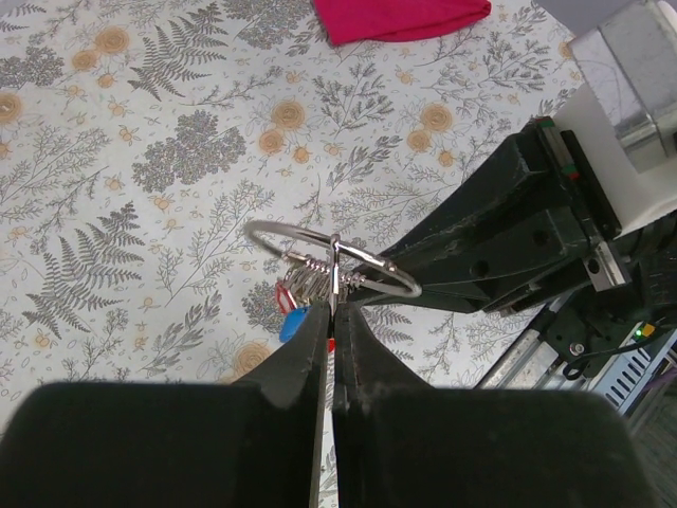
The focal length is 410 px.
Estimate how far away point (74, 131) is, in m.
0.47
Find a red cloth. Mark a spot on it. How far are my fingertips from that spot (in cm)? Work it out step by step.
Where the fingertips would meet: at (330, 311), depth ~ 14.9 cm
Red cloth: at (351, 20), depth ~ 51.9 cm
Ahead = object depth - fingertip depth = 51.9 - 14.9 = 37.0 cm
Right of the fingertips ~ 1.7 cm
Down from the fingertips ~ -32.3 cm
Distance = sqrt(ahead**2 + right**2 + down**2) = sqrt(37.0**2 + 1.7**2 + (-32.3)**2) = 49.1 cm
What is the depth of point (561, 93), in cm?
53.3
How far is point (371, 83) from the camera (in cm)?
51.3
